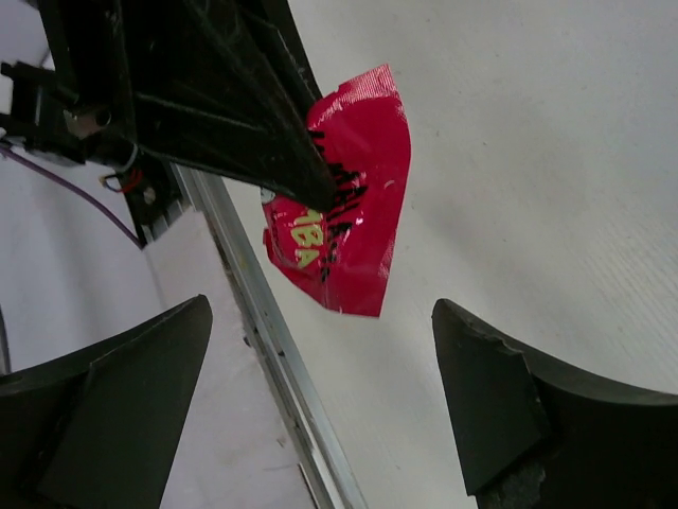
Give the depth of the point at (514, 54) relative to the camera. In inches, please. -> ~11.5 inches
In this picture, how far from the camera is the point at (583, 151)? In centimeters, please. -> ~26.5 centimeters
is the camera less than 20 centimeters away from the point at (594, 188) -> no
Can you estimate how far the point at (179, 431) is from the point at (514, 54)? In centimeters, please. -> ~31.1 centimeters
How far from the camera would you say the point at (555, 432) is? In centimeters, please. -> ~6.8 centimeters
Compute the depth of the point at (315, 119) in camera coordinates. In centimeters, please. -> ~14.9 centimeters
